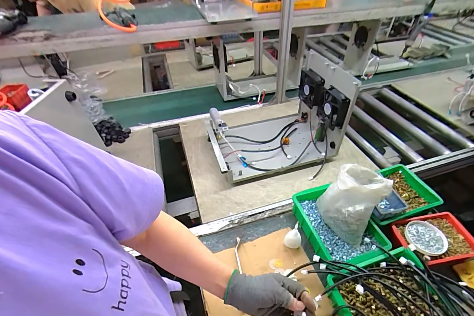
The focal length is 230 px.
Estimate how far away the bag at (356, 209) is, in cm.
62.2
